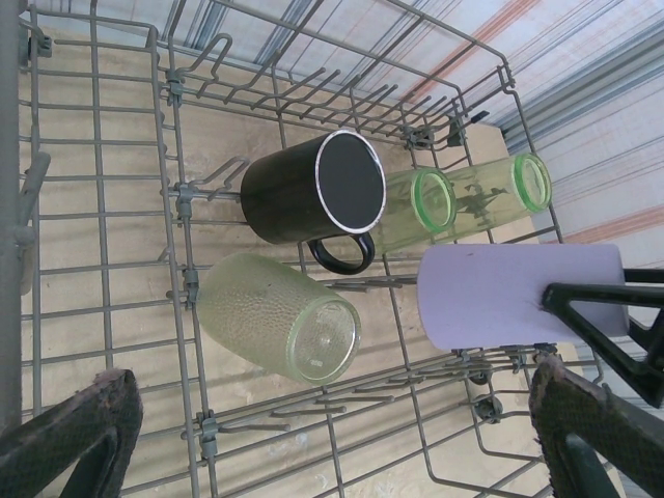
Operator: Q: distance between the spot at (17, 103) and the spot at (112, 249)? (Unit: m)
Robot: approximately 0.247 m
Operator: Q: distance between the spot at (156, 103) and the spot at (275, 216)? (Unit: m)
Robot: approximately 0.124 m
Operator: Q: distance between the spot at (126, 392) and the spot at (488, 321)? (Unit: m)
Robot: approximately 0.253 m
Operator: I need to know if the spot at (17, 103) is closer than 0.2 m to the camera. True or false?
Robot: true
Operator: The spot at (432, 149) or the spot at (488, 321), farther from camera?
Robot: the spot at (432, 149)
